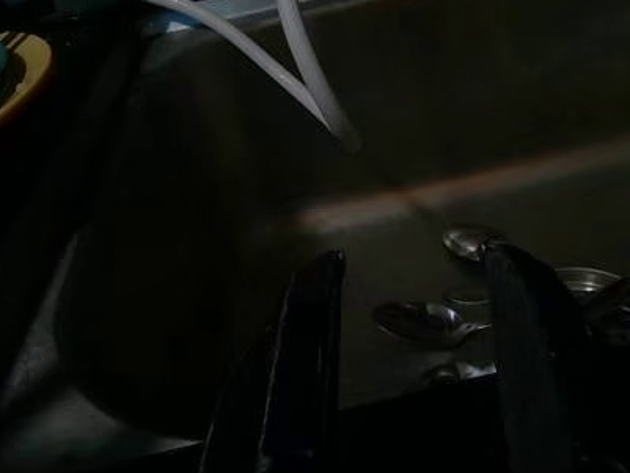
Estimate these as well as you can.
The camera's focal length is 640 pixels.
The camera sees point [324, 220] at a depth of fifty-four centimetres.
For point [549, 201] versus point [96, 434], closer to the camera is point [96, 434].
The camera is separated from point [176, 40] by forty-five centimetres.
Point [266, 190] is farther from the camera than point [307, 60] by nineteen centimetres.
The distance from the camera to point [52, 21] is forty-two centimetres.
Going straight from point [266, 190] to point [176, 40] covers thirteen centimetres.
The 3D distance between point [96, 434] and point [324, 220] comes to thirty-six centimetres.
